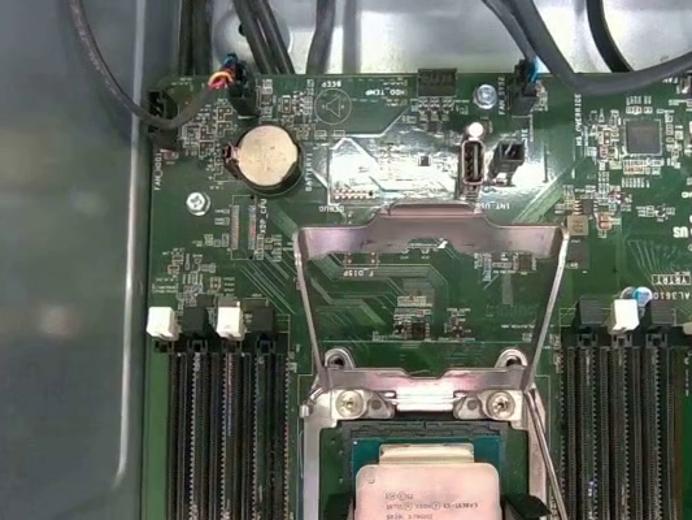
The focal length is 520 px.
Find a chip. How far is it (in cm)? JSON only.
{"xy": [642, 130], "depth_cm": 16.8}
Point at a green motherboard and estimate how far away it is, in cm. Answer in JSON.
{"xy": [679, 191], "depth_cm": 16.7}
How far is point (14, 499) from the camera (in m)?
0.115
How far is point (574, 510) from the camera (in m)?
0.159
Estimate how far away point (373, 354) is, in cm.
16.5
